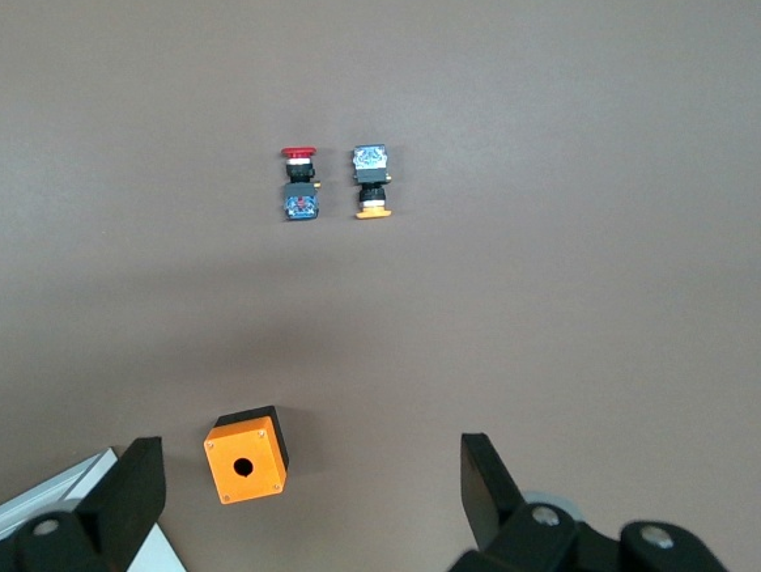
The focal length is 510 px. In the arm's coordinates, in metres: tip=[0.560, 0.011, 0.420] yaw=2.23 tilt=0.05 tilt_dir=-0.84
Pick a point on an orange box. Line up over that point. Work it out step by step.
Orange box: pixel (246, 458)
Spot straight below the gripper: (350, 267)
Error right in the picture ~ -0.116 m
Error up in the picture ~ -0.206 m
Picture right, in the arm's axes = (cos(yaw), sin(yaw)) = (cos(2.23), sin(2.23)) = (-0.612, 0.790)
Picture up, in the arm's axes = (-sin(yaw), cos(yaw)) = (-0.790, -0.612)
Move = error right * picture right + error up * picture up = -0.116 * (-0.612, 0.790) + (-0.206) * (-0.790, -0.612) = (0.234, 0.034) m
Goal = tip + move = (0.560, 0.011) + (0.234, 0.034) = (0.794, 0.045) m
Length of the move = sqrt(0.234**2 + 0.034**2) = 0.236 m
Lined up before moving (within 0.02 m)? 0.236 >= 0.02, so no
